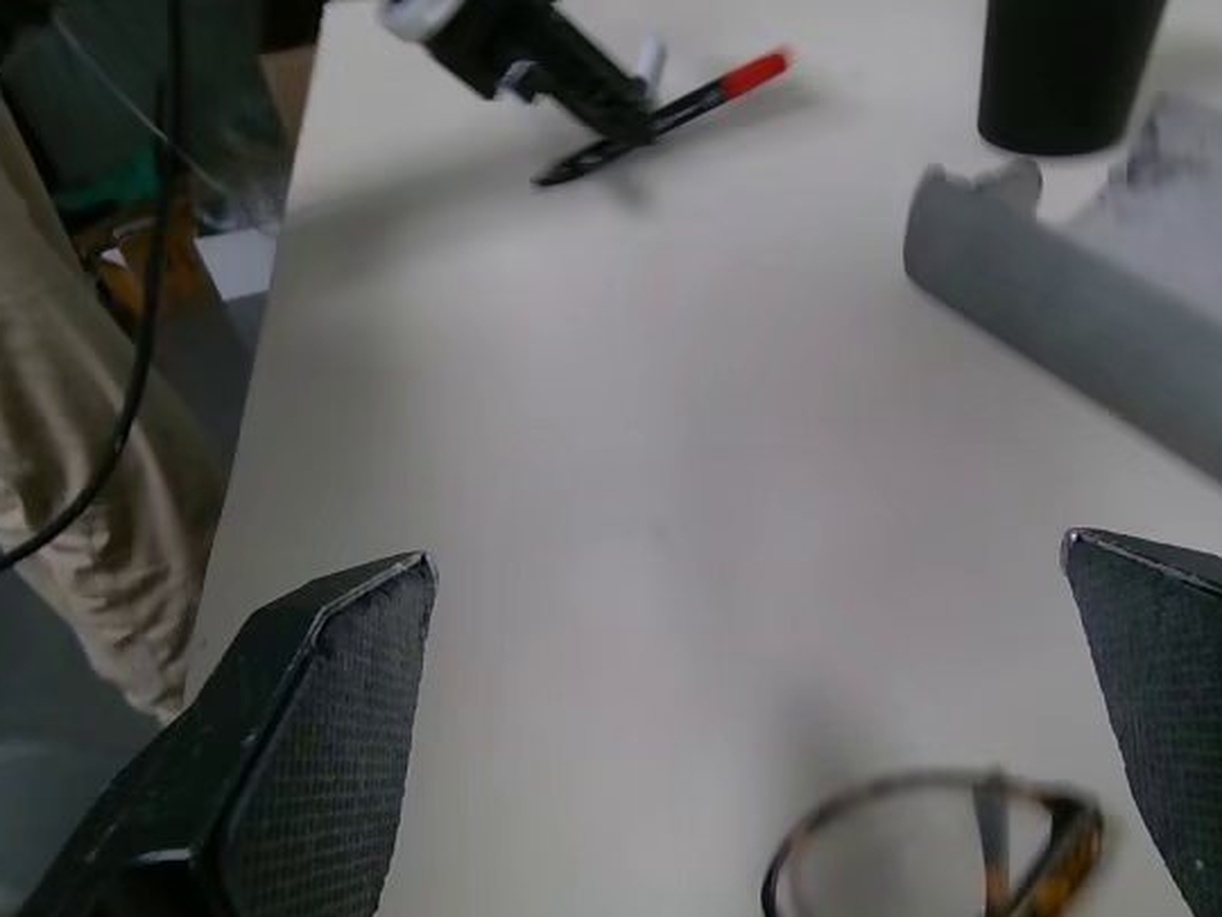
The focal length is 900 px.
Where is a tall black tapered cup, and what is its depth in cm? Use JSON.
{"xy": [1033, 89], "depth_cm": 34.0}
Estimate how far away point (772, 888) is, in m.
0.161
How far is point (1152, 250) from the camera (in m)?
0.297
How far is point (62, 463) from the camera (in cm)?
79.1
